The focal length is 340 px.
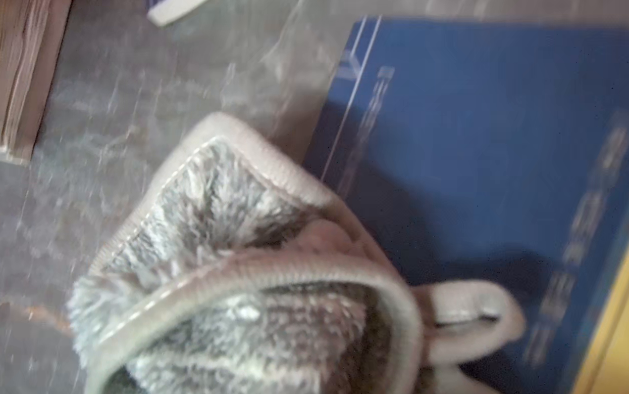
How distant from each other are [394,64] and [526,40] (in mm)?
36

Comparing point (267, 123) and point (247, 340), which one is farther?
point (267, 123)

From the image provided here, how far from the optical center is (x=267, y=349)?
0.202 feet

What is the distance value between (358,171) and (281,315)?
58 mm

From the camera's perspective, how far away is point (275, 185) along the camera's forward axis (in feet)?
0.27

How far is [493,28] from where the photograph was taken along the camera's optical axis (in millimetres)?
102

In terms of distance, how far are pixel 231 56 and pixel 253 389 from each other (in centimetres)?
13.6

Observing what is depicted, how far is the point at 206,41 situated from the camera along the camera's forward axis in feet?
0.55

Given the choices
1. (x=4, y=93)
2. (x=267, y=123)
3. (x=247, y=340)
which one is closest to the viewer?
(x=247, y=340)

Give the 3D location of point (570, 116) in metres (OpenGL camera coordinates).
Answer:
(0.063, 0.018, -0.088)

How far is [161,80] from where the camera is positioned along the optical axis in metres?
0.17

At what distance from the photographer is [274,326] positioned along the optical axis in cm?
6.3

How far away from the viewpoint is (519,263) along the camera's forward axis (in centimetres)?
8.6

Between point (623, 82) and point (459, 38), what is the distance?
1.63 inches

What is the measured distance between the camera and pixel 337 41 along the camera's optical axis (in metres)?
0.14

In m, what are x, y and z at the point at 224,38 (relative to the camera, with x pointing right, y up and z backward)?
(-0.042, 0.067, -0.162)

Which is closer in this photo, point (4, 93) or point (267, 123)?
point (267, 123)

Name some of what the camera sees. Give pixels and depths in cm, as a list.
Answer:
- cloth (247, 321): 6.3 cm
